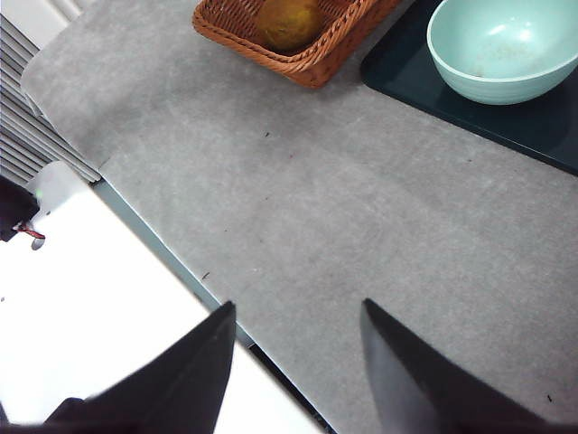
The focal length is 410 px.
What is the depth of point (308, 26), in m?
0.428
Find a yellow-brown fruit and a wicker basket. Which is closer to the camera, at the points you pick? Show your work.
Yellow-brown fruit: at (289, 21), depth ≈ 42.5 cm
Wicker basket: at (311, 61), depth ≈ 36.7 cm
Compare the depths: 36.7 < 42.5
Closer to the camera: wicker basket
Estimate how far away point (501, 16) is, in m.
0.365
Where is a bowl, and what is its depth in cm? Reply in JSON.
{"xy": [507, 51], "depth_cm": 36.5}
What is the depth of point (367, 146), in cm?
37.6
